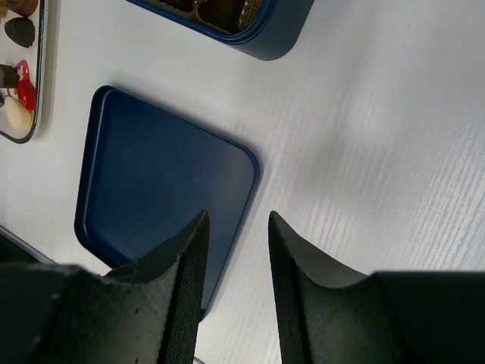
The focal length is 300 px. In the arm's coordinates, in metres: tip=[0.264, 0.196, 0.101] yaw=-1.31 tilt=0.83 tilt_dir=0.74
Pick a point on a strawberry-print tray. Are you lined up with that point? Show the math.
Strawberry-print tray: pixel (26, 60)
Going straight down, the gripper lands at: (291, 189)
Offset right in the image ≈ -0.310 m
Offset up in the image ≈ 0.120 m
Image right, in the arm's axes = (cos(yaw), sin(yaw)) = (cos(-1.31), sin(-1.31)) = (0.258, -0.966)
Image up, in the arm's axes = (-sin(yaw), cos(yaw)) = (0.966, 0.258)
Move = offset right * image right + offset up * image up = -0.310 * (0.258, -0.966) + 0.120 * (0.966, 0.258) = (0.036, 0.330) m
Goal = tip + move = (0.264, 0.196) + (0.036, 0.330) = (0.300, 0.526) m
Distance to move = sqrt(0.036^2 + 0.330^2) = 0.332 m
Lined up (within 0.02 m)? 0.332 >= 0.02, so no
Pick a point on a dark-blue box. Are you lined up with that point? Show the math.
Dark-blue box: pixel (271, 33)
Going straight down, the gripper lands at: (291, 189)
Offset right in the image ≈ -0.001 m
Offset up in the image ≈ 0.098 m
Image right, in the arm's axes = (cos(yaw), sin(yaw)) = (cos(-1.31), sin(-1.31)) = (0.258, -0.966)
Image up, in the arm's axes = (-sin(yaw), cos(yaw)) = (0.966, 0.258)
Move = offset right * image right + offset up * image up = -0.001 * (0.258, -0.966) + 0.098 * (0.966, 0.258) = (0.094, 0.026) m
Goal = tip + move = (0.264, 0.196) + (0.094, 0.026) = (0.358, 0.222) m
Distance to move = sqrt(0.094^2 + 0.026^2) = 0.098 m
Lined up (within 0.02 m)? 0.098 >= 0.02, so no
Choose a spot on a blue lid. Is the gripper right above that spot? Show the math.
Blue lid: pixel (155, 168)
Going straight down, the gripper lands at: (291, 189)
Offset right in the image ≈ -0.133 m
Offset up in the image ≈ 0.007 m
Image right, in the arm's axes = (cos(yaw), sin(yaw)) = (cos(-1.31), sin(-1.31)) = (0.258, -0.966)
Image up, in the arm's axes = (-sin(yaw), cos(yaw)) = (0.966, 0.258)
Move = offset right * image right + offset up * image up = -0.133 * (0.258, -0.966) + 0.007 * (0.966, 0.258) = (-0.028, 0.130) m
Goal = tip + move = (0.264, 0.196) + (-0.028, 0.130) = (0.236, 0.326) m
Distance to move = sqrt((-0.028)^2 + 0.130^2) = 0.133 m
Lined up (within 0.02 m)? 0.133 >= 0.02, so no
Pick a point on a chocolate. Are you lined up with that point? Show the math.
Chocolate: pixel (19, 28)
Going straight down, the gripper lands at: (291, 189)
Offset right in the image ≈ -0.293 m
Offset up in the image ≈ 0.148 m
Image right, in the arm's axes = (cos(yaw), sin(yaw)) = (cos(-1.31), sin(-1.31)) = (0.258, -0.966)
Image up, in the arm's axes = (-sin(yaw), cos(yaw)) = (0.966, 0.258)
Move = offset right * image right + offset up * image up = -0.293 * (0.258, -0.966) + 0.148 * (0.966, 0.258) = (0.067, 0.321) m
Goal = tip + move = (0.264, 0.196) + (0.067, 0.321) = (0.331, 0.517) m
Distance to move = sqrt(0.067^2 + 0.321^2) = 0.328 m
Lined up (within 0.02 m)? 0.328 >= 0.02, so no
